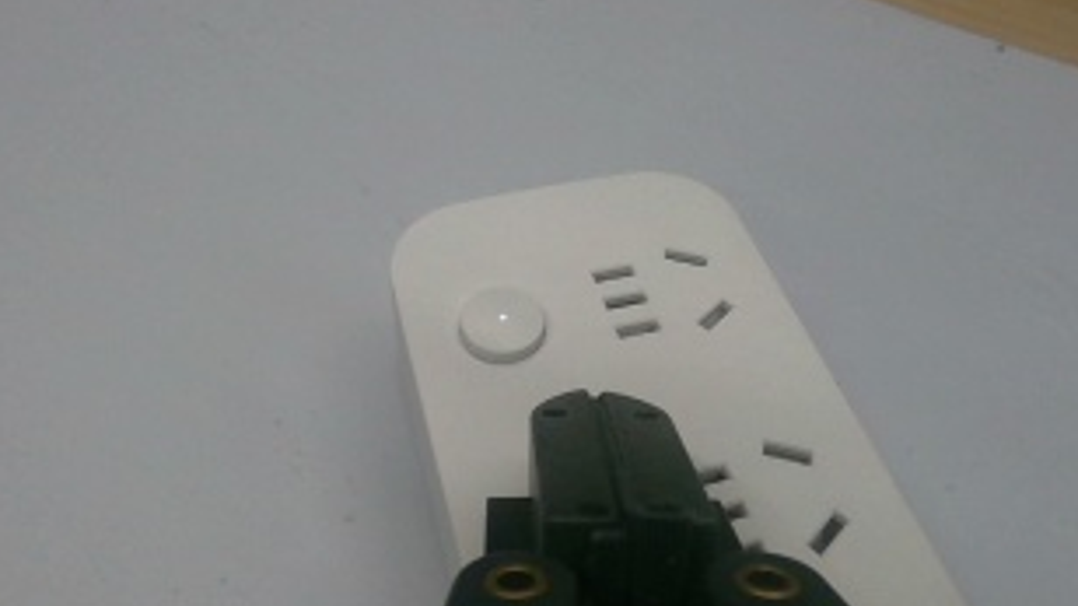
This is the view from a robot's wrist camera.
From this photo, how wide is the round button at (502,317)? 1.4 cm
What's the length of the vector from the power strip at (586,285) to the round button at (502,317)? 1.7 cm
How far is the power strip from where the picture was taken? 13.3 cm
